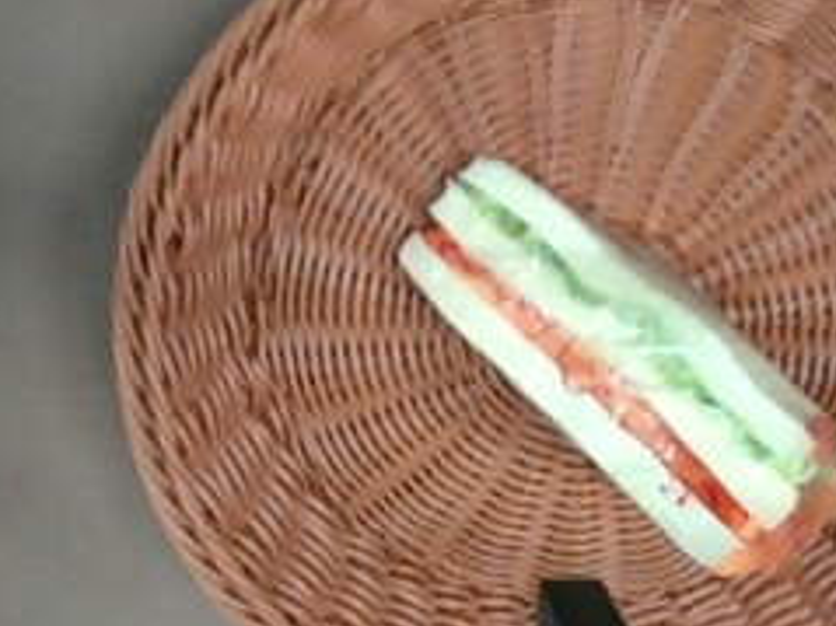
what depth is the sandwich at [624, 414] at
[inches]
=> around 14.7 inches
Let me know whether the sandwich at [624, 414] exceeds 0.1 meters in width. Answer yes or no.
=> no
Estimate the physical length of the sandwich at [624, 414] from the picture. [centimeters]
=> around 15.0 centimeters
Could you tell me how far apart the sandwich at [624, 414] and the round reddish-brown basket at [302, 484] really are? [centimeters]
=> around 14.7 centimeters
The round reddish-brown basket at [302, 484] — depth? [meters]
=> around 0.480 meters
